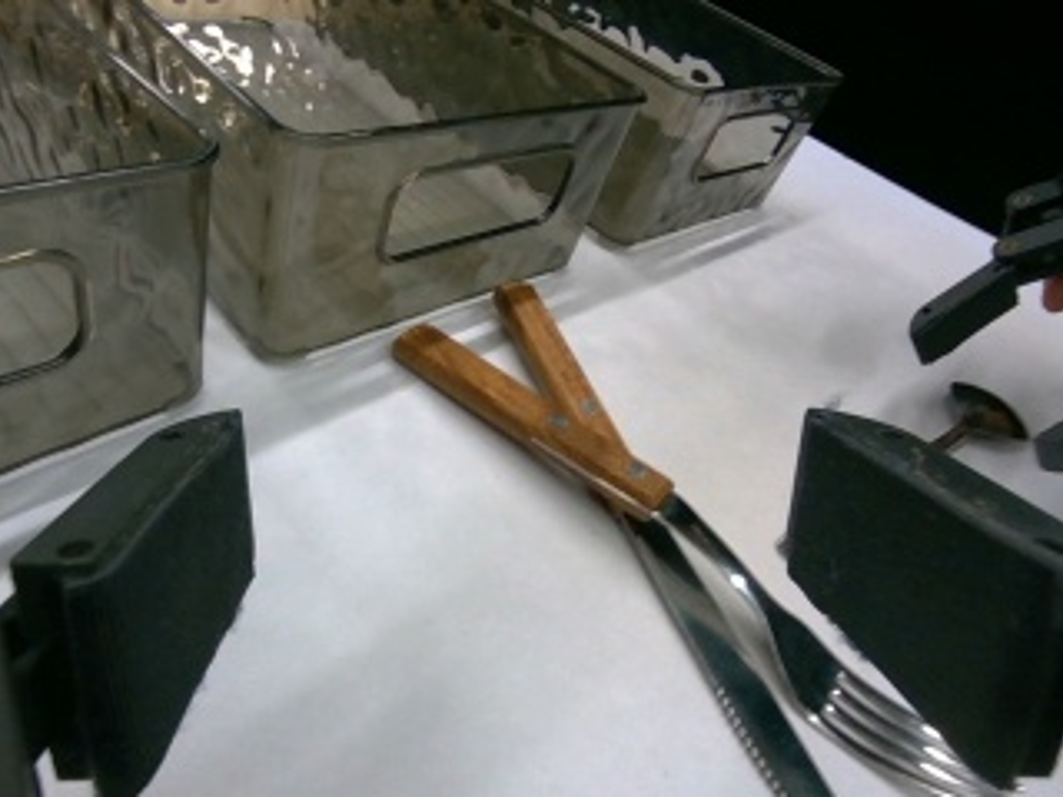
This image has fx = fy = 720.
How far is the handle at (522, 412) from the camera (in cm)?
22.4
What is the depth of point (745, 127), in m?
0.333
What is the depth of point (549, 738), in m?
0.163
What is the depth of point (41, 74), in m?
0.211
